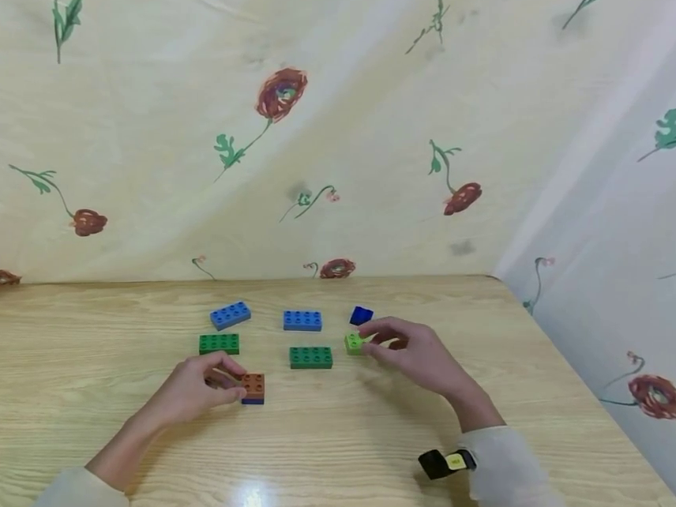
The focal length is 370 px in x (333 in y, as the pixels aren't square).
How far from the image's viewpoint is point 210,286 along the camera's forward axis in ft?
2.272

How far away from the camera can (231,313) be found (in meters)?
0.616

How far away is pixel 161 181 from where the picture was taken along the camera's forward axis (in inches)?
19.93

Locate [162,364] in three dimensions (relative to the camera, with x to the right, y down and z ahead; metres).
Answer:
(-0.272, 0.194, 0.542)

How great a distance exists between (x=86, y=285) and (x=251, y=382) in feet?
1.321

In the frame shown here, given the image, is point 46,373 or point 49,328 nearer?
point 46,373

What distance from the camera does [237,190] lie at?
0.544 m

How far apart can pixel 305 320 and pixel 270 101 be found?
1.232ft

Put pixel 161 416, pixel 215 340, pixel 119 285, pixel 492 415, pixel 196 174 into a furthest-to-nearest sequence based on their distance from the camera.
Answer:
pixel 119 285, pixel 215 340, pixel 196 174, pixel 492 415, pixel 161 416

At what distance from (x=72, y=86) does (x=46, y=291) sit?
432 mm

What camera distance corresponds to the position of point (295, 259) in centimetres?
70.4

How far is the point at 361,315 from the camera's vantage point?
0.662m

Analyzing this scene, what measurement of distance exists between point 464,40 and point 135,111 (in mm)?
407

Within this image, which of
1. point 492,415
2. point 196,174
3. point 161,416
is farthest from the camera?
point 196,174

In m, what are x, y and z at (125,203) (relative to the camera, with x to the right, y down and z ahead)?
(-0.321, -0.086, 0.521)

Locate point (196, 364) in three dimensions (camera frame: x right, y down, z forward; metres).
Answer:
(-0.183, 0.162, 0.462)

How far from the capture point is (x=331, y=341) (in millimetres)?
620

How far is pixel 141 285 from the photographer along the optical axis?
2.165 ft

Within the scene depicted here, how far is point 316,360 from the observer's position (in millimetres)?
577

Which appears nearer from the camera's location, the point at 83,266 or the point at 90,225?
the point at 90,225

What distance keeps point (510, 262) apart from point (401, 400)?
37.9 centimetres

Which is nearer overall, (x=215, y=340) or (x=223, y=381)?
(x=223, y=381)

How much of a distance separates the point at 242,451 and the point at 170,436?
0.099 m
